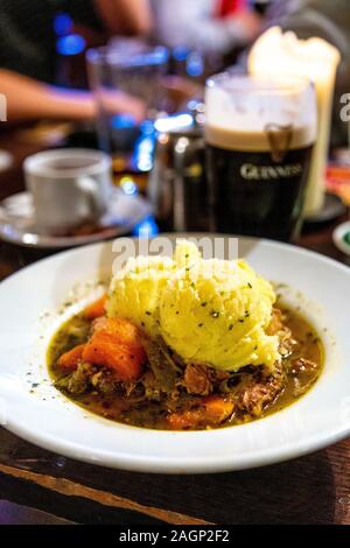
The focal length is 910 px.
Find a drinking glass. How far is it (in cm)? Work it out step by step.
Position in the image: (259, 153)
Edge pixels: (257, 236), (260, 77)
Size in pixels = √((260 - 257)² + (236 - 77)²) = 159 px
Physical size ≈ 14.1 cm
Distance from the camera = focal length × physical size / size in pixels = 910 × 14.1 / 159 = 80.7 cm
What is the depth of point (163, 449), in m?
0.557
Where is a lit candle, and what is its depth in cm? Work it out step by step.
Position in the image: (323, 78)
Edge pixels: (288, 32), (321, 206)
Size in pixels = √((321 - 288)² + (206 - 32)²) = 177 px
Physical size ≈ 17.6 cm
Distance from the camera = focal length × physical size / size in pixels = 910 × 17.6 / 177 = 90.5 cm
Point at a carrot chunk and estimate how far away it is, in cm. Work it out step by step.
Position in the image: (202, 414)
Edge pixels: (169, 424), (232, 404)
Size in pixels = √((232 - 169)² + (424 - 404)²) = 66 px
Physical size ≈ 4.4 cm
Distance from the camera = focal length × physical size / size in pixels = 910 × 4.4 / 66 = 60.7 cm
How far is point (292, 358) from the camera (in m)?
0.668
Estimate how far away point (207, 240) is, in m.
0.782
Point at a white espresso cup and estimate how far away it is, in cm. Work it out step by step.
Position in the image: (68, 188)
Edge pixels: (35, 217), (106, 154)
Size in pixels = √((106 - 35)² + (217 - 154)²) = 95 px
Physical size ≈ 9.4 cm
Distance from the camera = focal length × physical size / size in pixels = 910 × 9.4 / 95 = 90.0 cm
